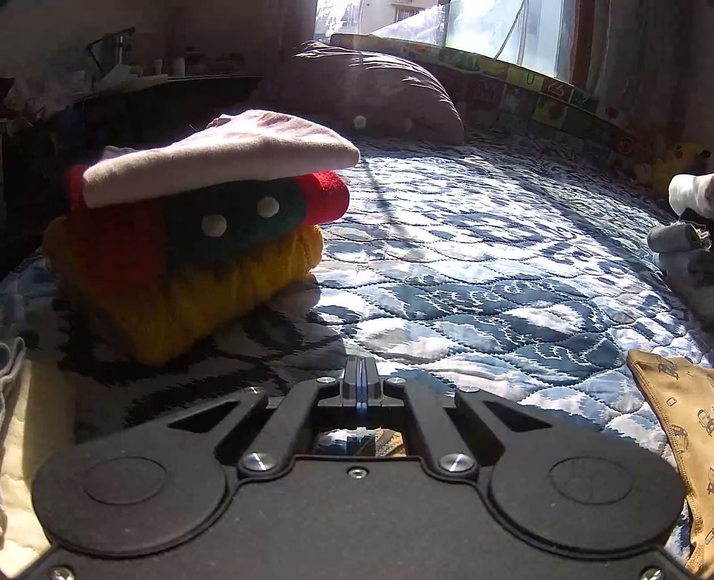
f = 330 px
| camera depth of pixel (x=413, y=187) | 54 centimetres. |
| camera depth of pixel (x=602, y=361) | 21 centimetres. |
| camera depth of pixel (x=386, y=212) | 42 centimetres. |
| camera depth of pixel (x=406, y=275) | 29 centimetres. |
| camera depth of pixel (x=369, y=32) | 123 centimetres. |
| camera depth of pixel (x=216, y=443) | 6 centimetres. |
| camera depth of pixel (x=578, y=129) | 129 centimetres. |
